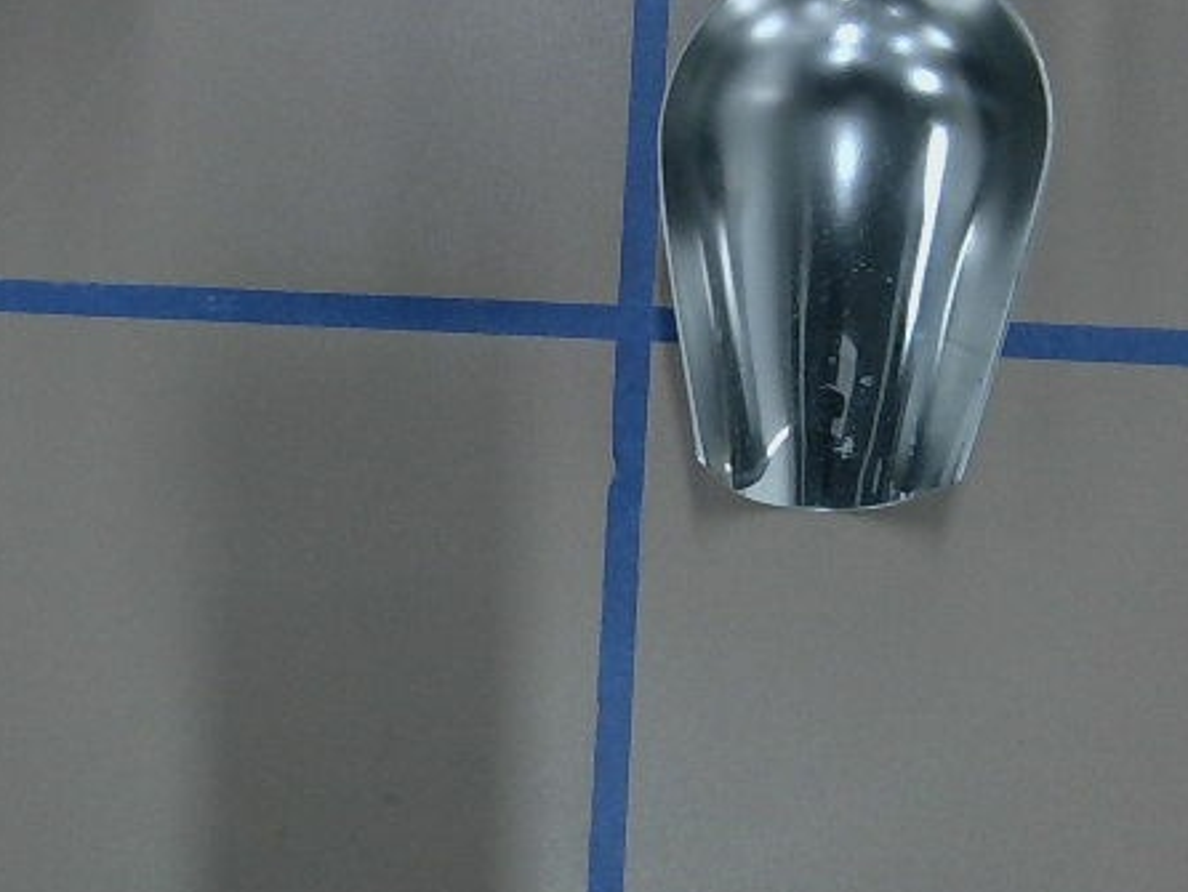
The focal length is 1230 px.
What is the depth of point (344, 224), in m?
0.354
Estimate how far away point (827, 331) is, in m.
0.310
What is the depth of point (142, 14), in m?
0.361
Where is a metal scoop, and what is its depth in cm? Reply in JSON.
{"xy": [853, 115], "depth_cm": 30.1}
